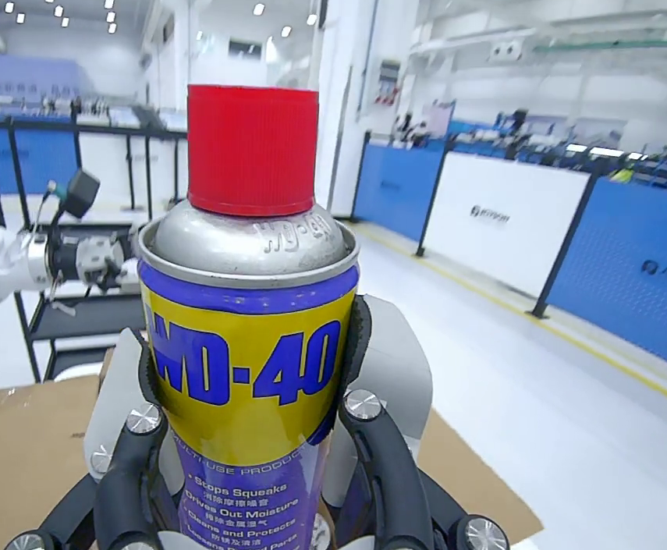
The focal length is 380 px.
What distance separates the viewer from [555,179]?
9.477 feet

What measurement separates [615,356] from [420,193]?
2.235 meters

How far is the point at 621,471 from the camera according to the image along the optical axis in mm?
1525

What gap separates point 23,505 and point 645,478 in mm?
2062

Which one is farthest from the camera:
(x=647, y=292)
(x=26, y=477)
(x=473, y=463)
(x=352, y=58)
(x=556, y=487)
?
(x=352, y=58)

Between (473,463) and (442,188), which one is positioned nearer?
(473,463)

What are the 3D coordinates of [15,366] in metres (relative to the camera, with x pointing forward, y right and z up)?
(1.498, -1.468, -0.412)

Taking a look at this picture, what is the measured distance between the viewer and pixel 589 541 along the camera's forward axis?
119.8 centimetres

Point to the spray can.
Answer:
(244, 292)

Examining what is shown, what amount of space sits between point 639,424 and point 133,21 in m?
7.171

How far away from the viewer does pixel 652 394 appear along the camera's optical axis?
210.0cm

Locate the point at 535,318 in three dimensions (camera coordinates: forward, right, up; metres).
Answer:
(2.818, 1.405, -0.324)

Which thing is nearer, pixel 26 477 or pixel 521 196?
pixel 26 477

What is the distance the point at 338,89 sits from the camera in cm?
433.9

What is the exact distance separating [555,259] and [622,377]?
954 mm

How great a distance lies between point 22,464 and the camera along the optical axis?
0.878 feet

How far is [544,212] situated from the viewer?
2959 millimetres

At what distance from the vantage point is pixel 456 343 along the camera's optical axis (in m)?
2.311
